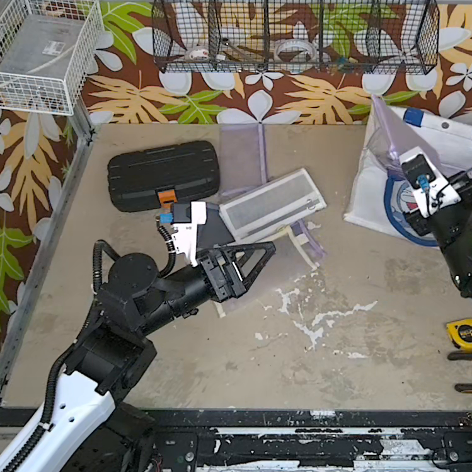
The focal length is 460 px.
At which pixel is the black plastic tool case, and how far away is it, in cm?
(168, 176), 107.1 cm
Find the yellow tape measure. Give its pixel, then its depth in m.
(460, 338), 0.854 m
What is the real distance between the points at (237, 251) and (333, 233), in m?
0.463
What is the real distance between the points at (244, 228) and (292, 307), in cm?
19.7
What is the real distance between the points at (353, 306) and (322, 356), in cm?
11.9
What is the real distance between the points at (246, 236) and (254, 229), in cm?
2.5
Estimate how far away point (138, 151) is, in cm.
110.7
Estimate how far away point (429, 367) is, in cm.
85.4
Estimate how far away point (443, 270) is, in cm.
97.9
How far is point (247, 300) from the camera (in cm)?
93.4
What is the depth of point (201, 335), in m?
0.895
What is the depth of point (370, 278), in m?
0.968
